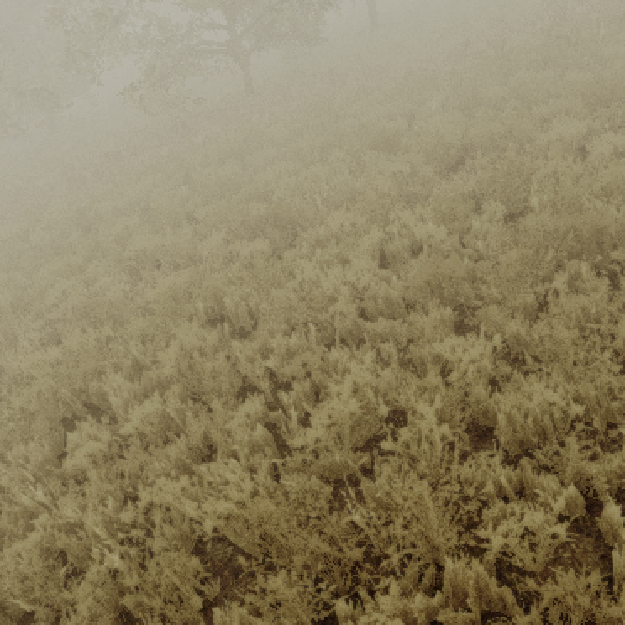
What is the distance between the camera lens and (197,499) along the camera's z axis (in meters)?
4.40

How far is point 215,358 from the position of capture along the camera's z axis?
5.66 metres

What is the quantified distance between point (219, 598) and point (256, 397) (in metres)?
1.54

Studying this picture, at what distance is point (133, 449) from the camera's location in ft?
16.3

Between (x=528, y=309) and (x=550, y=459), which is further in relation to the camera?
(x=528, y=309)

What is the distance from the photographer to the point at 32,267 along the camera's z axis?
9.59 meters

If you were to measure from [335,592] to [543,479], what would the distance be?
1.44m

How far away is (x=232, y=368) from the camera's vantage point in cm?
555

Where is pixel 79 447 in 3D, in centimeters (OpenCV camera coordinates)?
(-200, 111, 486)

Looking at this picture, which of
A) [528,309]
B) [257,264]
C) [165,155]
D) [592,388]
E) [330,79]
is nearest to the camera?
[592,388]

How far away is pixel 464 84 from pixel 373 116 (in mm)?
1897

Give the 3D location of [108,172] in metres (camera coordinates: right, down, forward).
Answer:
(-5.15, -3.60, 13.16)

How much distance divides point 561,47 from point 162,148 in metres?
10.2

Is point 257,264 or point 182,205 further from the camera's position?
point 182,205

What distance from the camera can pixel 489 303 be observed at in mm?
5234

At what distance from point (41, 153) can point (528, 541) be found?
19.4m

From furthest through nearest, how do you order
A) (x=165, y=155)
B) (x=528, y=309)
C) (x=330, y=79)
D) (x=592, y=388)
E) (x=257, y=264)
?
(x=330, y=79)
(x=165, y=155)
(x=257, y=264)
(x=528, y=309)
(x=592, y=388)

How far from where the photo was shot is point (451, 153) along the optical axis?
8.11m

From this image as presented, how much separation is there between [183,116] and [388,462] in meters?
15.5

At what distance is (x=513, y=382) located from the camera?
4528 mm

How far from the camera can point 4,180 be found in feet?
51.7

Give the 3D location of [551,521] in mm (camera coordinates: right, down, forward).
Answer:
(1357, 1147, 3283)
